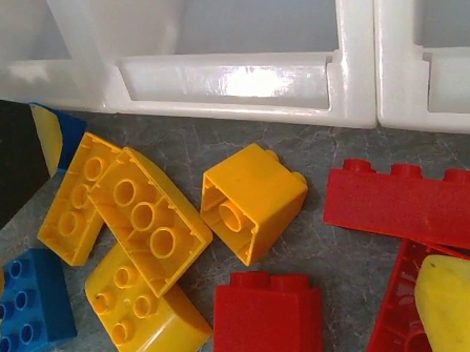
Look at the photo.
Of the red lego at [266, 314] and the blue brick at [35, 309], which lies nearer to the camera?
The red lego.

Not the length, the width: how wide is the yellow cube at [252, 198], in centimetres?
About 4.2 cm.

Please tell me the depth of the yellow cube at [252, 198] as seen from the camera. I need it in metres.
About 0.157 m.

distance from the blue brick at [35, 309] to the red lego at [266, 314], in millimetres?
About 126 mm.

